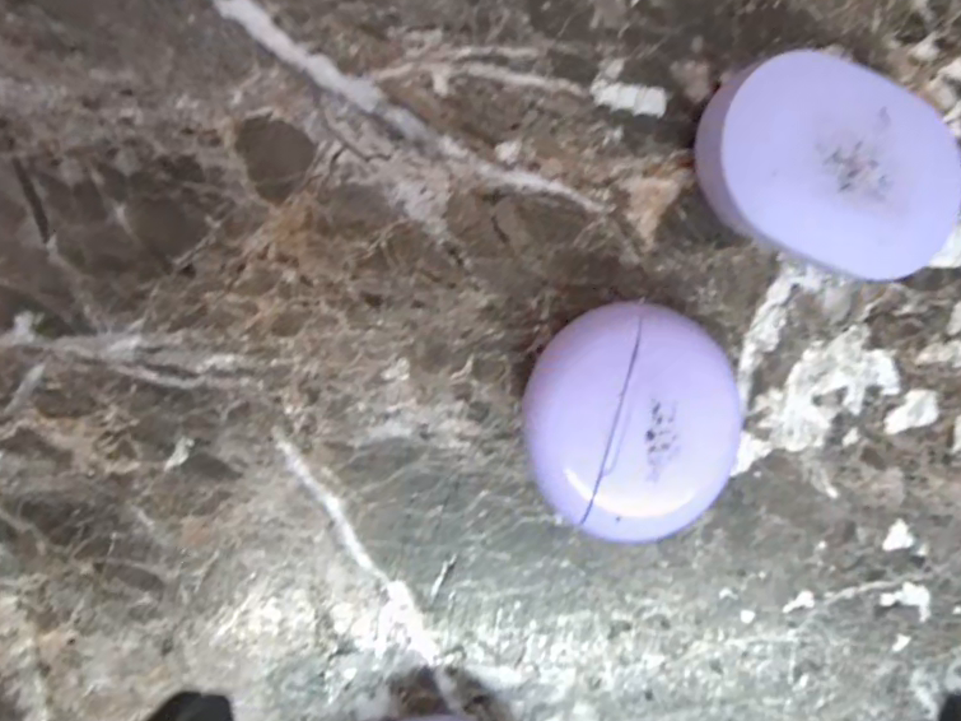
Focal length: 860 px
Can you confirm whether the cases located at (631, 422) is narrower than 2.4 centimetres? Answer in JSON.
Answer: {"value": false}
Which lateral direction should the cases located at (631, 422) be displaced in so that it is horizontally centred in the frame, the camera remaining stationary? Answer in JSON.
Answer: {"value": "left"}
